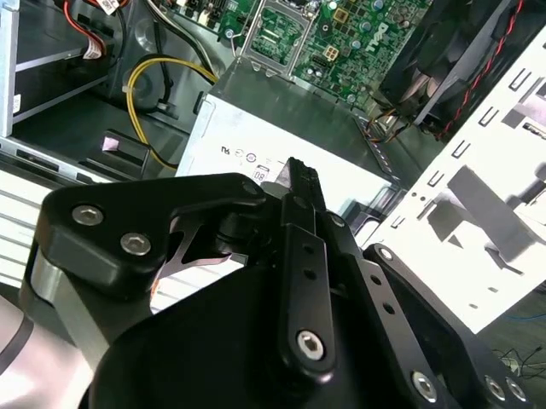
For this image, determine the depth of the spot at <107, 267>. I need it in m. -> ~0.068 m
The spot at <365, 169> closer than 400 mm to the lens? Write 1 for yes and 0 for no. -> 1
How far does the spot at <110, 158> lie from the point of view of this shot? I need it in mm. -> ~226 mm
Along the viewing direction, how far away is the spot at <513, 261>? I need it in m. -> ~0.275 m
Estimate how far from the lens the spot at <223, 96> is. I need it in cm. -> ~20.8 cm
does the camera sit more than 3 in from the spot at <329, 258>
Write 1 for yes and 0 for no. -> 1
